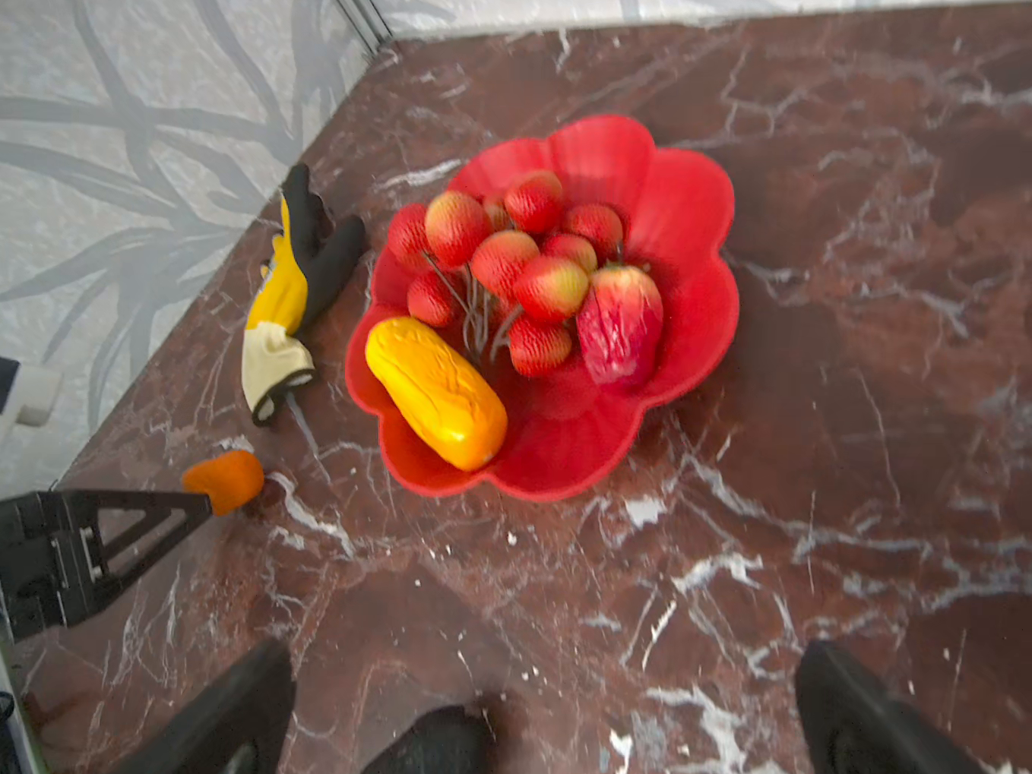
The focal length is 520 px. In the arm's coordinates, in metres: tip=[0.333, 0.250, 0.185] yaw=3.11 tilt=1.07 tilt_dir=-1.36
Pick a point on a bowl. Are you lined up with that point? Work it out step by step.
Bowl: at (672, 193)
Going straight down, the gripper lands at: (690, 688)
Gap right in the picture ≈ 0.036 m (as if seen from straight overhead; perspective puts the point's pixel left of the landing spot)
Gap up in the picture ≈ 0.241 m
Picture right, in the arm's axes = (cos(yaw), sin(yaw)) = (cos(3.11), sin(3.11)) = (-1.000, 0.032)
Picture up, in the arm's axes = (-sin(yaw), cos(yaw)) = (-0.032, -1.000)
Move = gap right × picture right + gap up × picture up = 0.036 × (-1.000, 0.032) + 0.241 × (-0.032, -1.000) = (-0.044, -0.240) m
New position = tip + move = (0.333, 0.250) + (-0.044, -0.240) = (0.289, 0.010) m
Distance to move = √((-0.044)² + (-0.240)²) = 0.244 m
Lined up (within 0.02 m)? 0.244 ≥ 0.02, so no
